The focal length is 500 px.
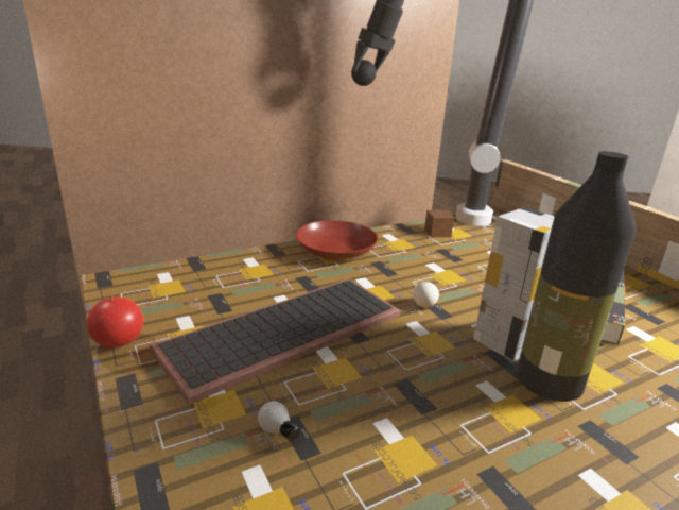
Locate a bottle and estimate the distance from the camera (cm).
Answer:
[578,283], 57.3 cm

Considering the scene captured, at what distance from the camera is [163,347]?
0.68 metres

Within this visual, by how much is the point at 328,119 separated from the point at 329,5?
26.5cm

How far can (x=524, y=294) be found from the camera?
0.67 meters

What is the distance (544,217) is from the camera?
680mm

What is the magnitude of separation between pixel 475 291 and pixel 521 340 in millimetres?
203

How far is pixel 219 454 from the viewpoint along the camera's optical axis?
53.9cm

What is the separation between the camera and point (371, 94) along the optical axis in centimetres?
132.9

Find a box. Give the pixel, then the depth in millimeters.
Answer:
(511, 279), 681 millimeters

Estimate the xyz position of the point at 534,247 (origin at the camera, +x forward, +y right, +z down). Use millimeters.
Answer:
(643, 252, -10)

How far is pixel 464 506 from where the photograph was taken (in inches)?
19.46

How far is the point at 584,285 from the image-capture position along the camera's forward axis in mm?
572

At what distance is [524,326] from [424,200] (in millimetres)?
917

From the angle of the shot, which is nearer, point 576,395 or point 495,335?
point 576,395

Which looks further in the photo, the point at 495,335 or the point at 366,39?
the point at 366,39

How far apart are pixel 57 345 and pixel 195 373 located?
129.8 cm

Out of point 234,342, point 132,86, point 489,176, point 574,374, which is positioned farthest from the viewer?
point 489,176

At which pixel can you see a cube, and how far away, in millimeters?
(438, 223), 1102 millimeters

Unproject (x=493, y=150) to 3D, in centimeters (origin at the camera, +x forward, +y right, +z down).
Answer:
(111.3, 34.6, -23.4)

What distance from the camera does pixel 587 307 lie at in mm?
582

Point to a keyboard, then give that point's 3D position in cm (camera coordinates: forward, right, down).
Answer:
[267, 338], at (71.3, -10.3, 11.9)
